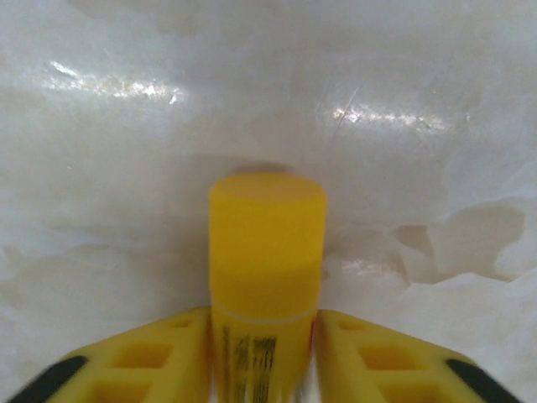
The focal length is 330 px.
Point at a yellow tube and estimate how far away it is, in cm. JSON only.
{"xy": [267, 252], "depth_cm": 6.7}
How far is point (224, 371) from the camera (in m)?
0.079
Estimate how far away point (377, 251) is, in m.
0.096
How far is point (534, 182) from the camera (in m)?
0.093
